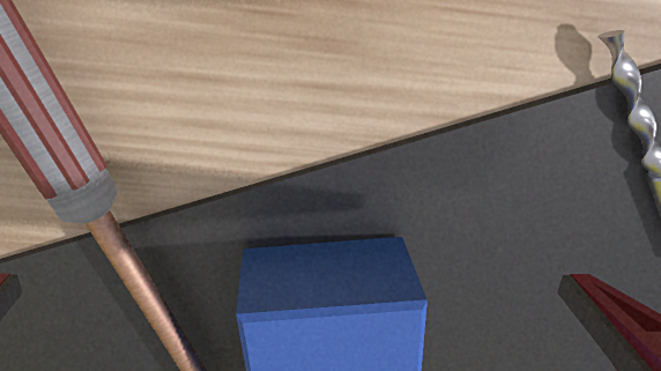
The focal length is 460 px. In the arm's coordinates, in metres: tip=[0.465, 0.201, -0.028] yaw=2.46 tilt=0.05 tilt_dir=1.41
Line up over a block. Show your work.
Block: at (333, 342)
Where the gripper would land: (287, 201)
Offset right in the picture ≈ 0.011 m
Offset up in the picture ≈ -0.021 m
Picture right, in the arm's axes = (cos(yaw), sin(yaw)) = (cos(2.46), sin(2.46)) = (-0.777, 0.630)
Picture up, in the arm's axes = (-sin(yaw), cos(yaw)) = (-0.630, -0.777)
Move = offset right * picture right + offset up * picture up = 0.011 * (-0.777, 0.630) + (-0.021) * (-0.630, -0.777) = (0.005, 0.023) m
Target = tip + move = (0.465, 0.201) + (0.005, 0.023) = (0.470, 0.224) m
Length of the move = sqrt(0.005^2 + 0.023^2) = 0.024 m
Already lined up (within 0.02 m)? 0.024 >= 0.02, so no
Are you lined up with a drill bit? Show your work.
Drill bit: at (637, 109)
Where the gripper would land: (287, 201)
Offset right in the picture ≈ 0.081 m
Offset up in the picture ≈ 0.029 m
Picture right, in the arm's axes = (cos(yaw), sin(yaw)) = (cos(2.46), sin(2.46)) = (-0.777, 0.630)
Picture up, in the arm's axes = (-sin(yaw), cos(yaw)) = (-0.630, -0.777)
Move = offset right * picture right + offset up * picture up = 0.081 * (-0.777, 0.630) + 0.029 * (-0.630, -0.777) = (-0.081, 0.028) m
Target = tip + move = (0.465, 0.201) + (-0.081, 0.028) = (0.384, 0.229) m
Length of the move = sqrt((-0.081)^2 + 0.028^2) = 0.086 m
Lined up (within 0.02 m)? 0.086 >= 0.02, so no
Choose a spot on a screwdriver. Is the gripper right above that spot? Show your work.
Screwdriver: at (35, 112)
Where the gripper would land: (287, 201)
Offset right in the picture ≈ -0.051 m
Offset up in the picture ≈ 0.031 m
Picture right, in the arm's axes = (cos(yaw), sin(yaw)) = (cos(2.46), sin(2.46)) = (-0.777, 0.630)
Picture up, in the arm's axes = (-sin(yaw), cos(yaw)) = (-0.630, -0.777)
Move = offset right * picture right + offset up * picture up = -0.051 * (-0.777, 0.630) + 0.031 * (-0.630, -0.777) = (0.020, -0.056) m
Target = tip + move = (0.465, 0.201) + (0.020, -0.056) = (0.485, 0.145) m
Length of the move = sqrt(0.020^2 + (-0.056)^2) = 0.059 m
Lined up (within 0.02 m)? 0.059 >= 0.02, so no
